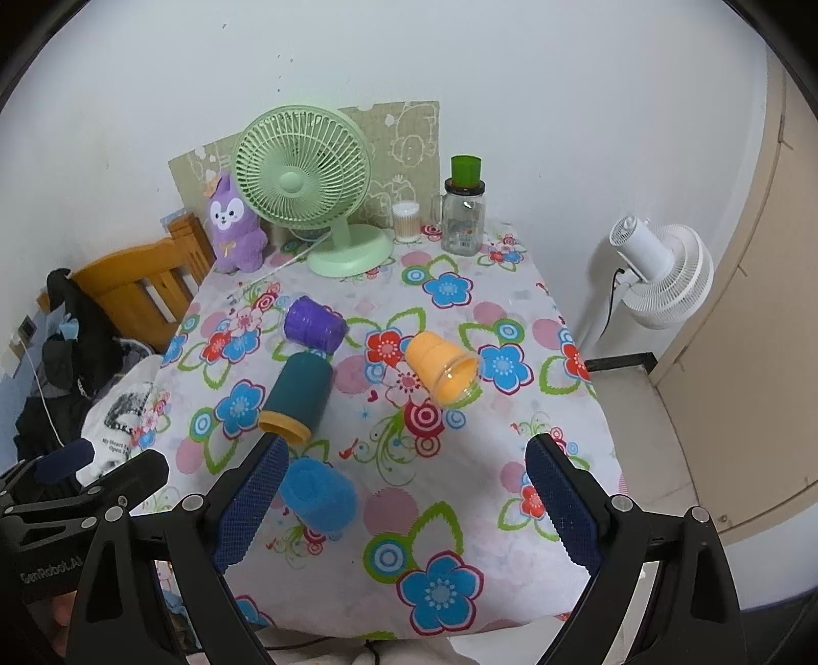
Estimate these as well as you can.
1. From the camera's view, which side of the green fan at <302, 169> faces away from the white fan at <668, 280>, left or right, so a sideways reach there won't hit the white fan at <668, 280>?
left
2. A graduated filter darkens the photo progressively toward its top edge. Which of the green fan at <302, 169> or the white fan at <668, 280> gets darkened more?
the green fan
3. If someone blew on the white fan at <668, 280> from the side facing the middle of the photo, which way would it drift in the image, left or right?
right
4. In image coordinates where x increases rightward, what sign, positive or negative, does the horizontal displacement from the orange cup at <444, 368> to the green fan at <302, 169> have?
negative
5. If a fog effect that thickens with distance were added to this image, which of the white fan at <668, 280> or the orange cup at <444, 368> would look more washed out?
the white fan
